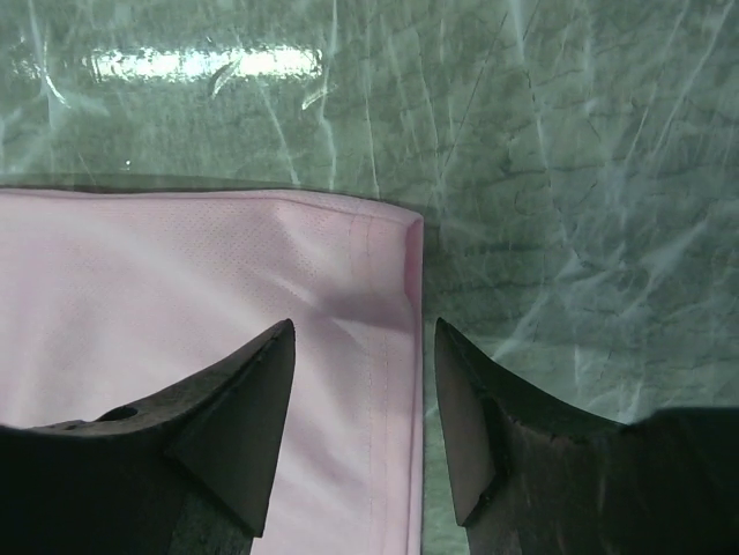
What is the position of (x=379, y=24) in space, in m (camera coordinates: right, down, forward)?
(0.000, -0.066, 0.120)

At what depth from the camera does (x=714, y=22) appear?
0.106 m

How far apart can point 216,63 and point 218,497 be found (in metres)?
0.116

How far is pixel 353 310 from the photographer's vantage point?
0.160m

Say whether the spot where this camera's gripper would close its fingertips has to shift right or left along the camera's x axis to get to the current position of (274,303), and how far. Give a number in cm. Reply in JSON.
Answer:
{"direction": "left", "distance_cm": 3.3}

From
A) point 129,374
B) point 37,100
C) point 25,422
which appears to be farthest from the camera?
point 25,422

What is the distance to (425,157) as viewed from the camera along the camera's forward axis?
0.436 ft

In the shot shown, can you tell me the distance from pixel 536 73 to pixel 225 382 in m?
0.107

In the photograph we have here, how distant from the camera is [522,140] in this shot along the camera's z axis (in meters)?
0.126

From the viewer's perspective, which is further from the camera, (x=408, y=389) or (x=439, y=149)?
(x=408, y=389)

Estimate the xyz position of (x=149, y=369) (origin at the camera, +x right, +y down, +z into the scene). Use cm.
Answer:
(-9.8, 4.0, 19.3)

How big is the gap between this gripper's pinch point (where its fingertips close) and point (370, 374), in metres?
0.029

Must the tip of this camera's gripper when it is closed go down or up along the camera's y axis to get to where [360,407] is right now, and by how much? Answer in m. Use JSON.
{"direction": "down", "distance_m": 0.034}

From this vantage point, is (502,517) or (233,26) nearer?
(502,517)

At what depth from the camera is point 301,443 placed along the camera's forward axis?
194mm

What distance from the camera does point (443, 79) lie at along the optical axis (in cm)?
12.3

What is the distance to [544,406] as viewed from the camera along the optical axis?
0.260 feet

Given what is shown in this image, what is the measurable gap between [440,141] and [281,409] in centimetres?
8.8

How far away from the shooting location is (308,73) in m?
0.129

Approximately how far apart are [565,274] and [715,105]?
0.057m

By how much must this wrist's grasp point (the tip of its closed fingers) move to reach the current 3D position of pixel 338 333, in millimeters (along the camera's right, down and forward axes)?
(-9, 3, 17)

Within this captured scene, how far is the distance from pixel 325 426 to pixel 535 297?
10.0cm

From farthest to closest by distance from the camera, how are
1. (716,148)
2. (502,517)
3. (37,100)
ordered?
(37,100)
(716,148)
(502,517)

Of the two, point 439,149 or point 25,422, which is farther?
point 25,422

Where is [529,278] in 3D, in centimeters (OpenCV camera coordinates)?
(4.7, 0.1, 14.3)

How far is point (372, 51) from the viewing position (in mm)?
123

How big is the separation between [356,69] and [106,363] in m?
0.163
